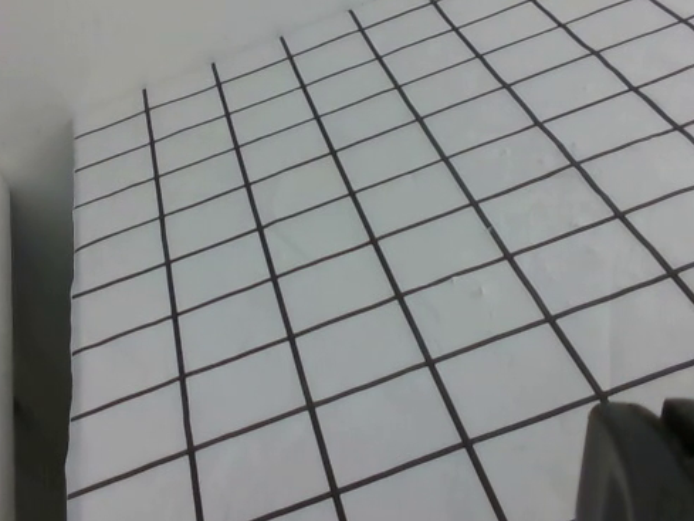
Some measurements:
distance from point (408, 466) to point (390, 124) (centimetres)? 22.1
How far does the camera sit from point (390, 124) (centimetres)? 47.3
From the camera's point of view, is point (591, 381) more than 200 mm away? Yes
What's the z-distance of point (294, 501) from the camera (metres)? 0.310
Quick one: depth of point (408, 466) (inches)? 12.2
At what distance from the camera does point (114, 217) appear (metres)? 0.475
